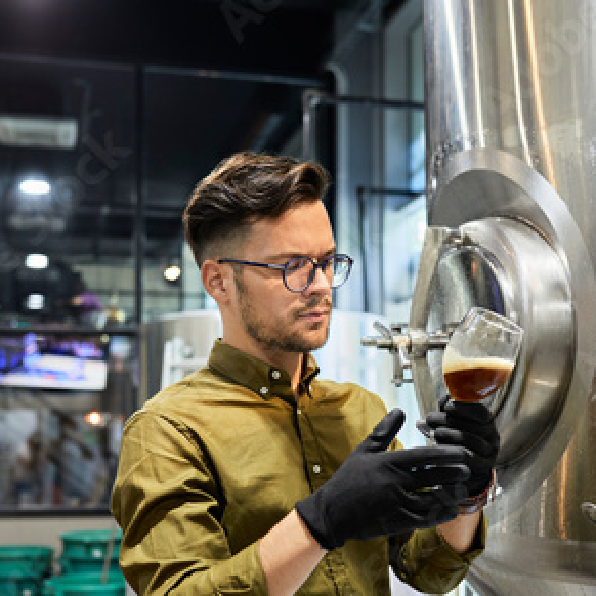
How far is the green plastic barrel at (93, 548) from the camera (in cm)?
543.8
